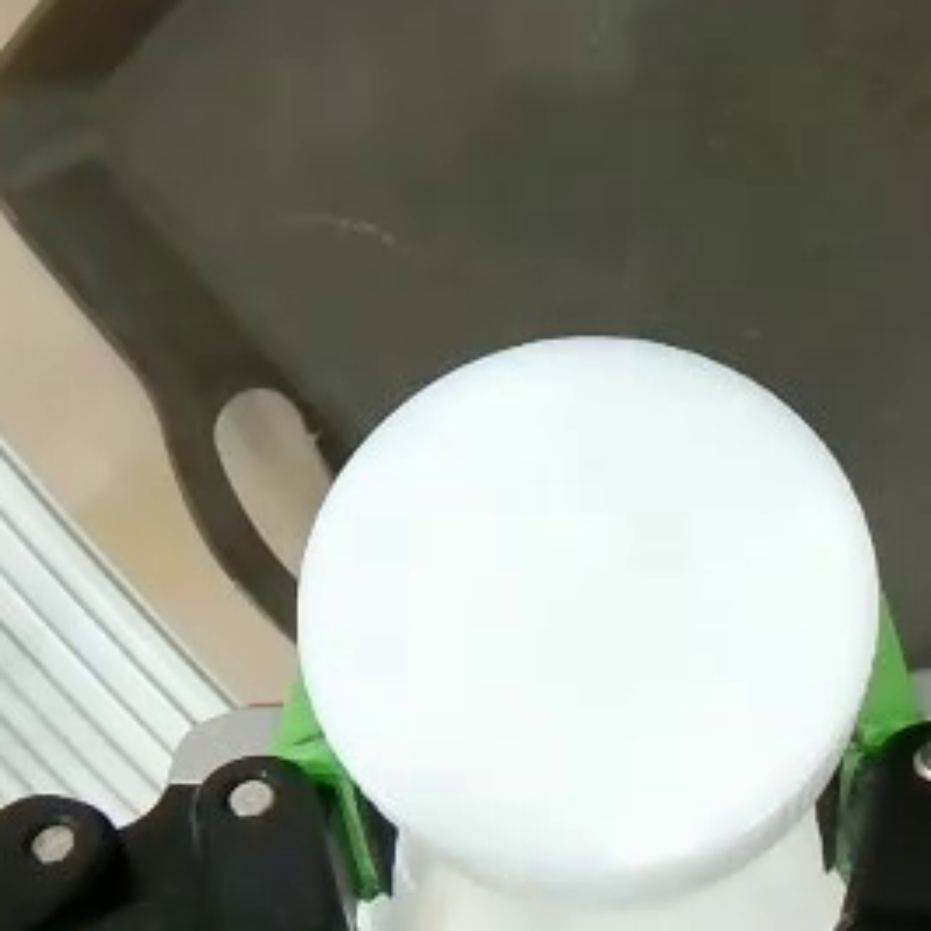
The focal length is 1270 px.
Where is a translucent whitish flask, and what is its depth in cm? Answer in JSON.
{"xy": [589, 589], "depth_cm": 10.6}
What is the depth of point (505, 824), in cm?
10.0
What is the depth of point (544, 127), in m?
0.28
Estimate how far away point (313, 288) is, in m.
0.32
